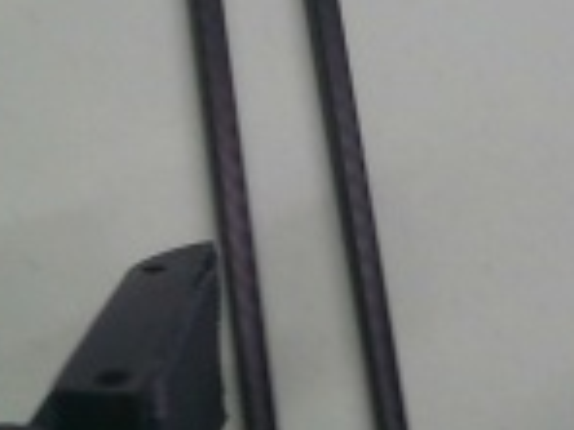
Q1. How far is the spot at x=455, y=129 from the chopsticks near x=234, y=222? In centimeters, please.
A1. Roughly 5.1 centimeters.

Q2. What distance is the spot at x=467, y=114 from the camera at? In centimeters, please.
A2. Roughly 17.0 centimeters.

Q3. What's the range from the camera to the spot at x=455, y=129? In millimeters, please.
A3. Roughly 167 millimeters.

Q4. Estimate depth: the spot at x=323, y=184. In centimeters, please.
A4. Roughly 15.3 centimeters.

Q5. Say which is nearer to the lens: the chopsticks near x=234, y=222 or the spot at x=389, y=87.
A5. The chopsticks near x=234, y=222.

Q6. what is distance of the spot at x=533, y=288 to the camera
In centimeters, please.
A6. Roughly 15.8 centimeters.

